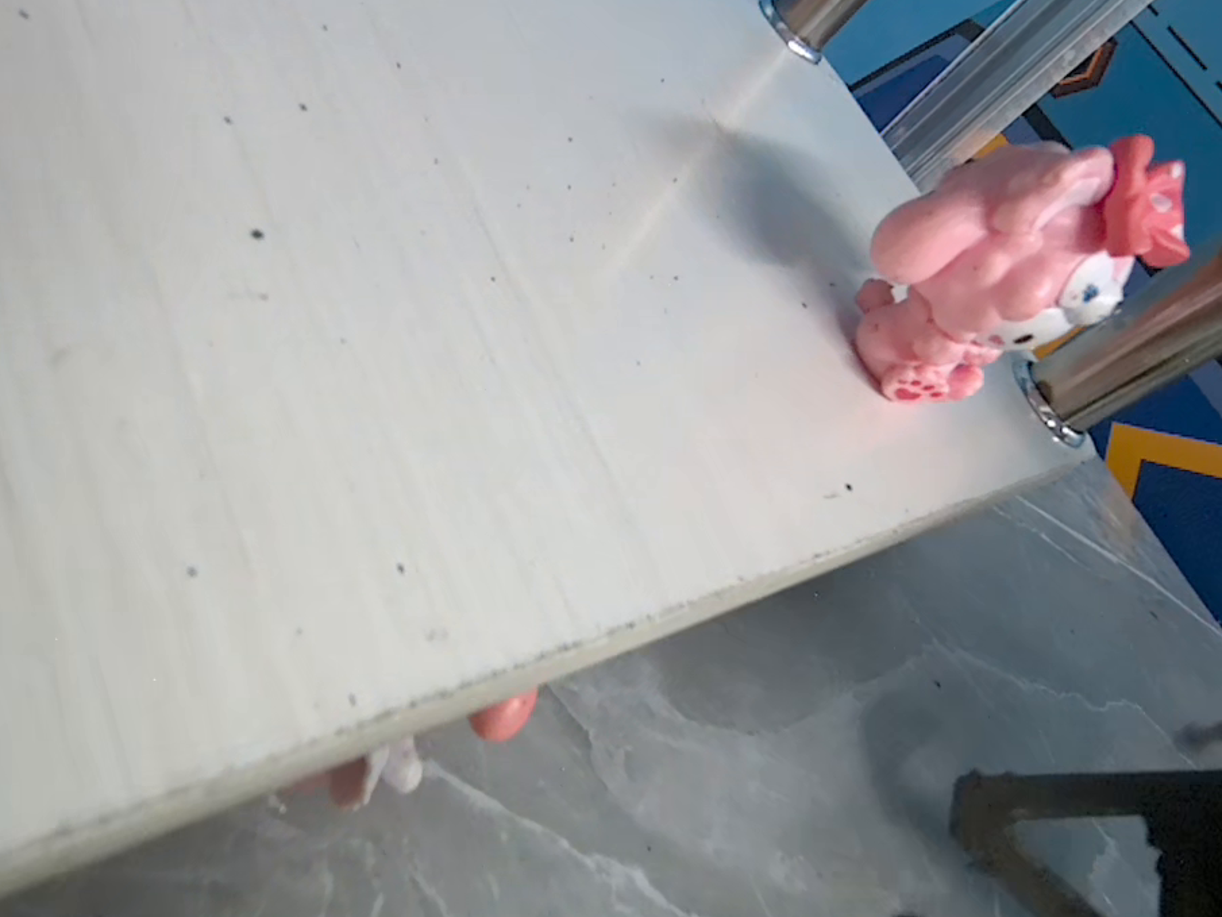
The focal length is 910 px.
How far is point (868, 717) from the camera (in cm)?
26.6
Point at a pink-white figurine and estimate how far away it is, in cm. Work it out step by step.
Pixel: (1012, 254)
Endpoints: (965, 163), (1063, 335)
Span in pixels = √((1063 - 965)² + (335 - 163)²) = 198 px
Real span ≈ 4.1 cm
Distance from the camera = focal length × real span / span in pixels = 910 × 4.1 / 198 = 18.8 cm
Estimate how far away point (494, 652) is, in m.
0.111
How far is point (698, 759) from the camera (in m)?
0.216
